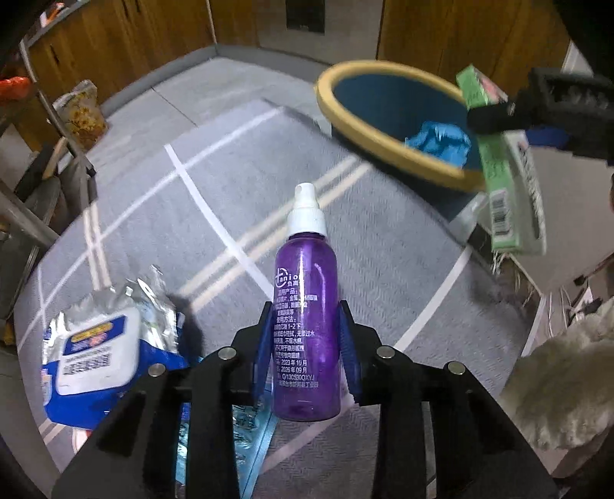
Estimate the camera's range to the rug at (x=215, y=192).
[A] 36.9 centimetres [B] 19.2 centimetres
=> B
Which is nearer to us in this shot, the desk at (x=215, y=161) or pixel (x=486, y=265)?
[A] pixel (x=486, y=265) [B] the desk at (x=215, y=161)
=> A
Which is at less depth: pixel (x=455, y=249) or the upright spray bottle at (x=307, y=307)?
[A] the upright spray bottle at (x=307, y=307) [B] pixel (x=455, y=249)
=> A
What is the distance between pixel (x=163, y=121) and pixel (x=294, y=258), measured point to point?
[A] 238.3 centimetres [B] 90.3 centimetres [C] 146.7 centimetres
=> B
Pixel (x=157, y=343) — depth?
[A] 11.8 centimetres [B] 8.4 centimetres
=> A
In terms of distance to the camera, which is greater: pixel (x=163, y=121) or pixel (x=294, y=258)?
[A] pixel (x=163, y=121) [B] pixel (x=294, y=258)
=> A
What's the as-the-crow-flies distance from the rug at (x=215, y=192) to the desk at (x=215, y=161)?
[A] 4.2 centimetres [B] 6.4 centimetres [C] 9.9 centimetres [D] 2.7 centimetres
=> A
